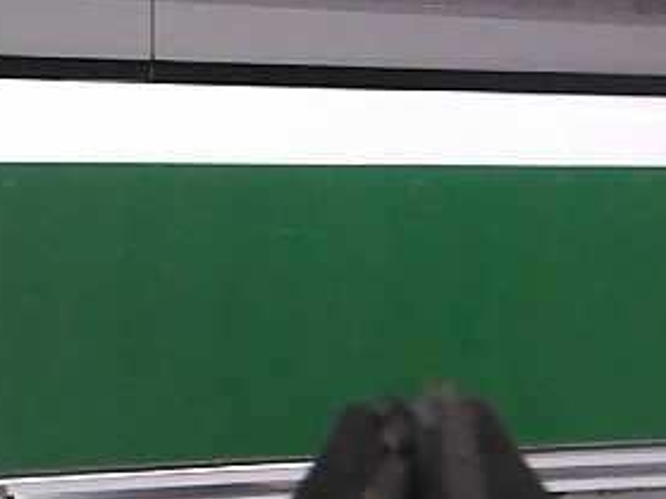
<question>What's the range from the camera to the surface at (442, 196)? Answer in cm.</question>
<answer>47.0 centimetres</answer>
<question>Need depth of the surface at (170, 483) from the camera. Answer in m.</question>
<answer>0.362 metres</answer>
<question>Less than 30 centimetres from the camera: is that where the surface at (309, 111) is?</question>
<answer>no</answer>
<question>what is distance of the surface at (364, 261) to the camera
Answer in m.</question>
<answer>0.437 metres</answer>
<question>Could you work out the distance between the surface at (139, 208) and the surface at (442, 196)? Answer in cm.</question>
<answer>11.9 centimetres</answer>
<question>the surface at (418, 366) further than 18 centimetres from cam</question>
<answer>yes</answer>
